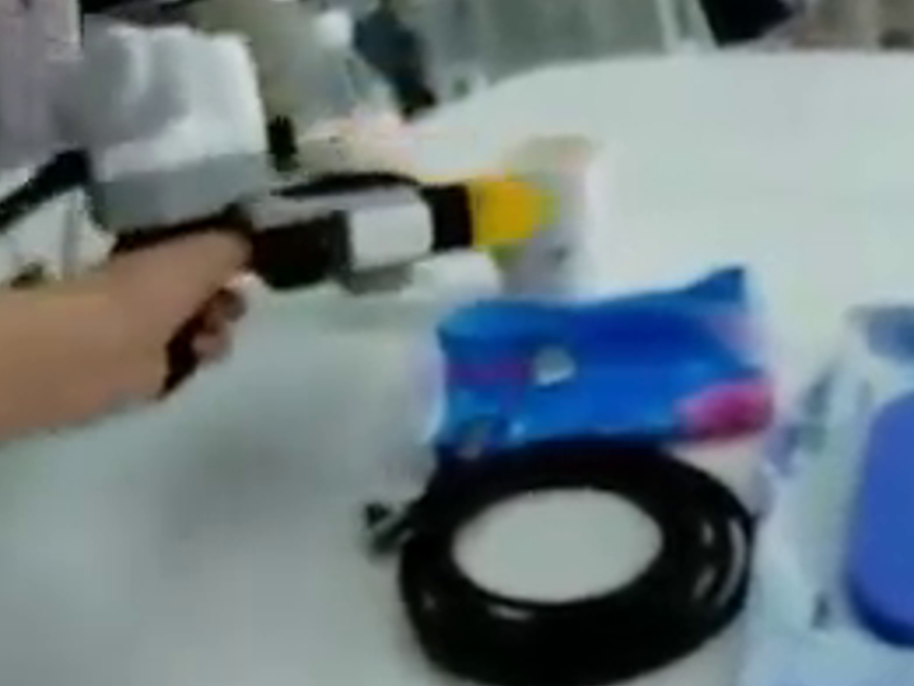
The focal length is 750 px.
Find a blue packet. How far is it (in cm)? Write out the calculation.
Pixel: (667, 362)
Edges: (442, 391), (761, 347)
Size in the image = √((761 − 442)² + (391 − 347)²) = 322 px
Actual size ≈ 13.0 cm
Depth = focal length × actual size / size in the image = 750 × 13.0 / 322 = 30.3 cm
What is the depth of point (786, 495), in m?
0.231
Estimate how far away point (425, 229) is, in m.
0.274
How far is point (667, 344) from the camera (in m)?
0.296
